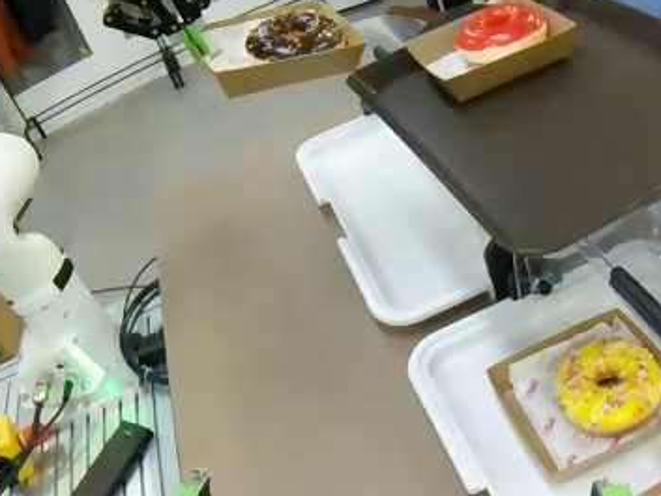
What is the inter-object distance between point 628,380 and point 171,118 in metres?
3.455

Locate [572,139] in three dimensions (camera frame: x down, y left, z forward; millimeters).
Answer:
(-91, -195, 523)

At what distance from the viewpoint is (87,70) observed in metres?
4.146

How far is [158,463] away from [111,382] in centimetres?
18.7

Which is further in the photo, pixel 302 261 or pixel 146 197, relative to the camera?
pixel 146 197

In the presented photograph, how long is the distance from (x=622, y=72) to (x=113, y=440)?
0.801 m

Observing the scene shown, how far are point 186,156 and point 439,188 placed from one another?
253.2 cm

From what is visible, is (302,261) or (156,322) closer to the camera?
(302,261)

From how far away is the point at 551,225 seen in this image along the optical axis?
1.506 feet

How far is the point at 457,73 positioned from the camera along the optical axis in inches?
24.74

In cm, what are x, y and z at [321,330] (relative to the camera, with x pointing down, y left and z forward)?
(9.2, 1.1, 75.4)

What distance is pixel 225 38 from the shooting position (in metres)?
0.657

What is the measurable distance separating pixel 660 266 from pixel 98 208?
2.914 m

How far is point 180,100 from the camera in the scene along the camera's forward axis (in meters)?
3.857

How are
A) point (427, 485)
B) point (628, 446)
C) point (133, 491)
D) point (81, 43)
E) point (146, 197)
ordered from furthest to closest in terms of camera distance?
1. point (81, 43)
2. point (146, 197)
3. point (133, 491)
4. point (427, 485)
5. point (628, 446)

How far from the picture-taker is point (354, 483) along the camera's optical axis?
58.7 cm

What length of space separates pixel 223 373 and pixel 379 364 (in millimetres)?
187

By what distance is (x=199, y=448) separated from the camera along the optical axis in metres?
0.682

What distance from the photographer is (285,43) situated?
0.616 m

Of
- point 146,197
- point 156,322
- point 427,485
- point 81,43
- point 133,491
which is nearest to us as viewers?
point 427,485

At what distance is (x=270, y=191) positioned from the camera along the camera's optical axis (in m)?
1.020

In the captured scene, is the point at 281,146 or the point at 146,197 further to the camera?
the point at 146,197

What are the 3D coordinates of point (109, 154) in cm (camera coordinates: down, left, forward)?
(-53.3, 123.1, 363.3)
